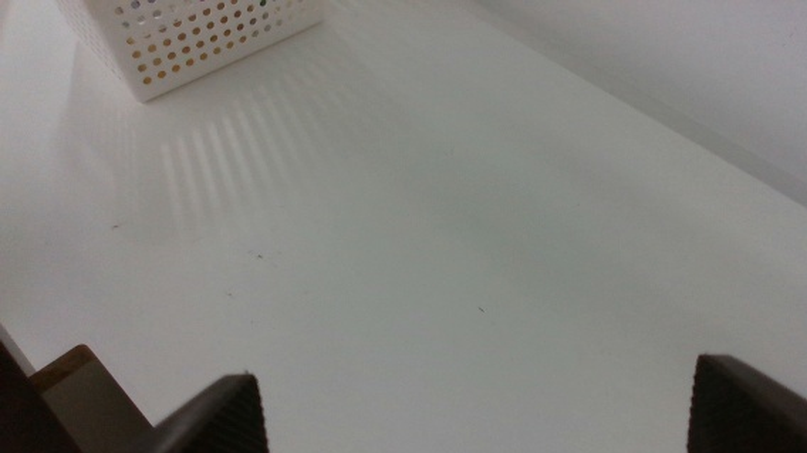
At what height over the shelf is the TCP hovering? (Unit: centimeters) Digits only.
33.2
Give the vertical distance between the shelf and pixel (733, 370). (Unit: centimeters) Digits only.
34.9
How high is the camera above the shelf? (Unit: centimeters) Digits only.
44.8
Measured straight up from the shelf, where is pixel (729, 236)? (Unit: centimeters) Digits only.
0.0
